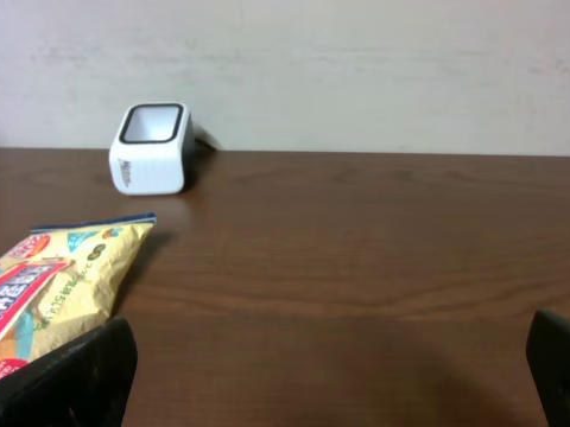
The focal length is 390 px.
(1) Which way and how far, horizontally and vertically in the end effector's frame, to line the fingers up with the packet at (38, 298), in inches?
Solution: left by 8.8 inches; down by 4.4 inches
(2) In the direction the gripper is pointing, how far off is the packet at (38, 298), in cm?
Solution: 16.8 centimeters
